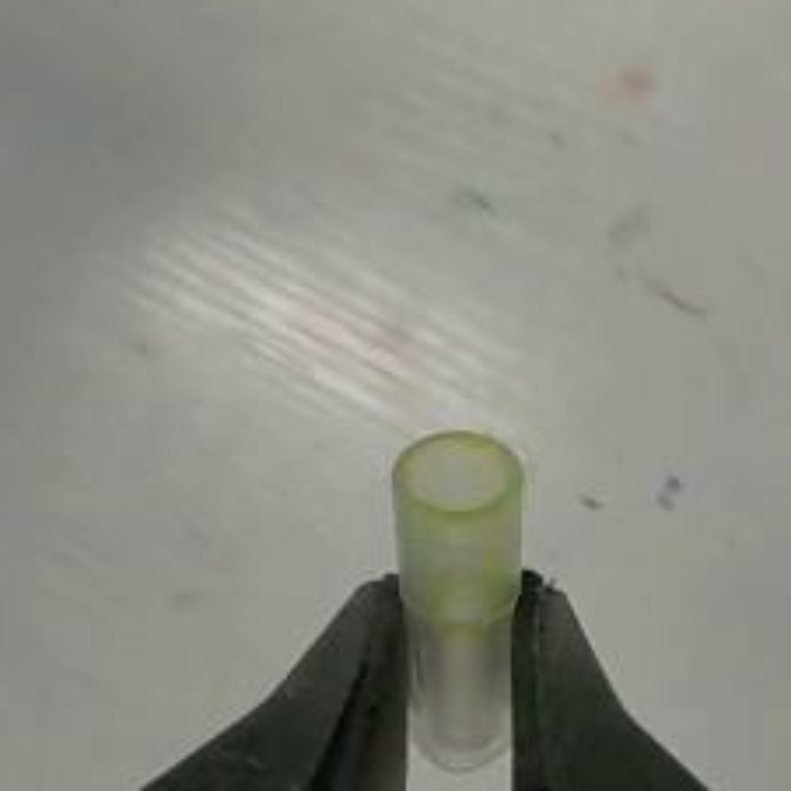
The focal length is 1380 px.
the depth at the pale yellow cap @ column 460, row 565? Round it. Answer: 5 inches
